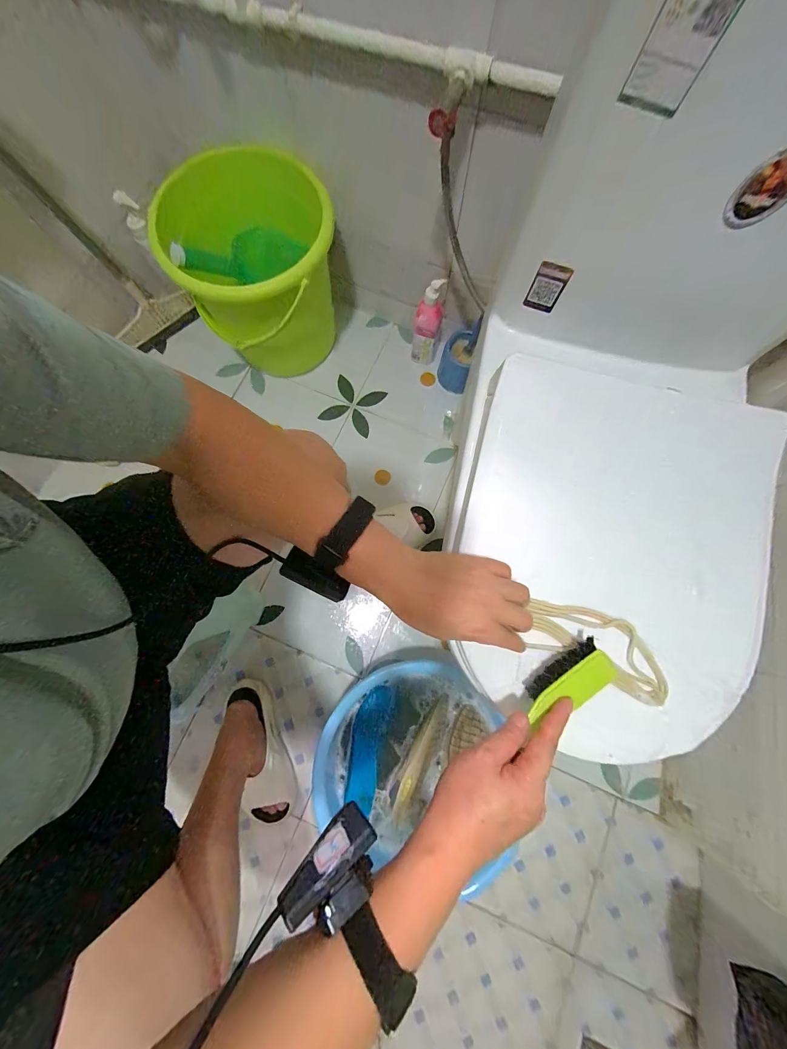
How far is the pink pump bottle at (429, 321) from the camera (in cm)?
78.9
